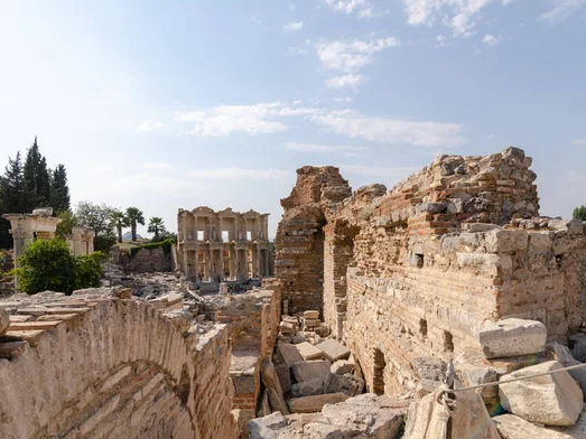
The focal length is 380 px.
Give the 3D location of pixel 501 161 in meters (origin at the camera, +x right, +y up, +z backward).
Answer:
(2.89, 0.80, -5.16)

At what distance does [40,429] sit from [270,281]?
39.9 ft

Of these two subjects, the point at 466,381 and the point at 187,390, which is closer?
the point at 466,381

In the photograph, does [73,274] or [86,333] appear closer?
[86,333]

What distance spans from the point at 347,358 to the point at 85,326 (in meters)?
7.82

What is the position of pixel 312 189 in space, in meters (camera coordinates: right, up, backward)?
(0.82, 1.26, -15.96)

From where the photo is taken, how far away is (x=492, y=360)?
303 centimetres

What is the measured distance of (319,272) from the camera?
48.0 ft

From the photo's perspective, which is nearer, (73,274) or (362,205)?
(362,205)

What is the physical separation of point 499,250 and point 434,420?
1.93 m

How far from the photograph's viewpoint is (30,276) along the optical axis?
1389 centimetres

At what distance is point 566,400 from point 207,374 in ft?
11.3

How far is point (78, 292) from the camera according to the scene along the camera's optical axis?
16.6 ft

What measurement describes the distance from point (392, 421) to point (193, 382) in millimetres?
2050

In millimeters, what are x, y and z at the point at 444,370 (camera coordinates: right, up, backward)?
(1303, -1297, -3206)

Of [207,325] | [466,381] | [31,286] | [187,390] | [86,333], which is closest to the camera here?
[86,333]

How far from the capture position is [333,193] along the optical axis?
14.4m

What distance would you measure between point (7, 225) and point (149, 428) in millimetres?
37174

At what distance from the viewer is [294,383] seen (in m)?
7.79

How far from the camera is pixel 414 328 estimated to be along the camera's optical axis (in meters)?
5.20

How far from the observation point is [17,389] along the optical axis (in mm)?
1627

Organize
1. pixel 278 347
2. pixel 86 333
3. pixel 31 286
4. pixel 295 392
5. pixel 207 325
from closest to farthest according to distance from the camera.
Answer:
pixel 86 333
pixel 207 325
pixel 295 392
pixel 278 347
pixel 31 286

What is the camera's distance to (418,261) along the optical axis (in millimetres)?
5377
